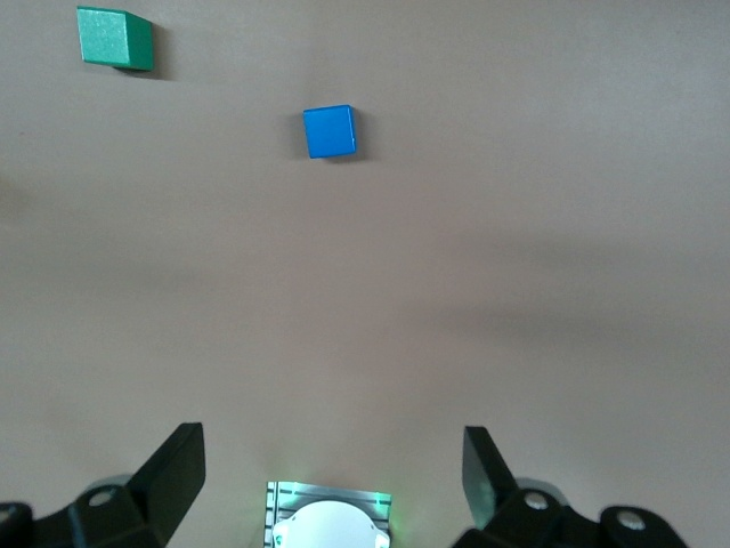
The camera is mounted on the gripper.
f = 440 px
Prompt: Checking: how far is the point at [278, 299] from my camera right now?
Response: Around 0.573m

Prompt: Is there a blue cube in view?
Response: Yes

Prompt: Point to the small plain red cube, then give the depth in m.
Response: Can't see any small plain red cube

